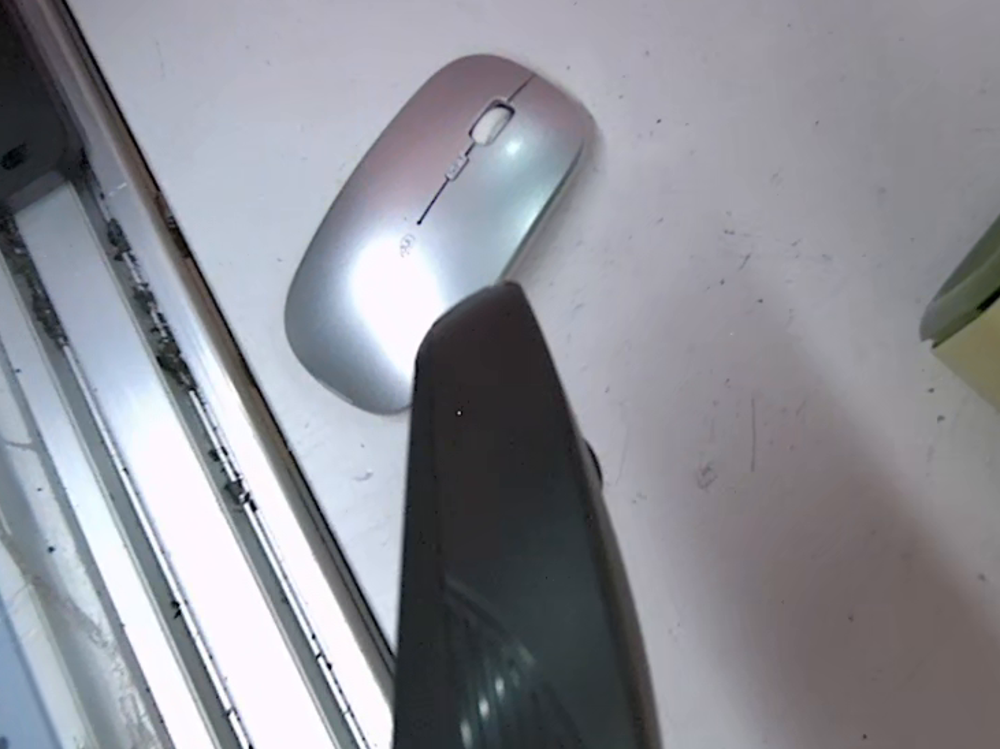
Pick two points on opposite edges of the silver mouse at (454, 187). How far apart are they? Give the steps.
Actual span ≈ 11.0 cm
Edges: (320, 383), (534, 71)
Span in pixels = √((534 − 320)² + (383 − 71)²) = 378 px
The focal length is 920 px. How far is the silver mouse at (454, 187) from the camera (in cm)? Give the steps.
Depth = focal length × actual span ÷ span in pixels = 920 × 11.0 ÷ 378 = 26.8 cm
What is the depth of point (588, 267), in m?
0.28
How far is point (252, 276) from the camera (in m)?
0.29
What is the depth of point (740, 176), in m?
0.29
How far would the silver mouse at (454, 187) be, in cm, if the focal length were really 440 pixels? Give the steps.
Depth = focal length × actual span ÷ span in pixels = 440 × 11.0 ÷ 378 = 12.8 cm
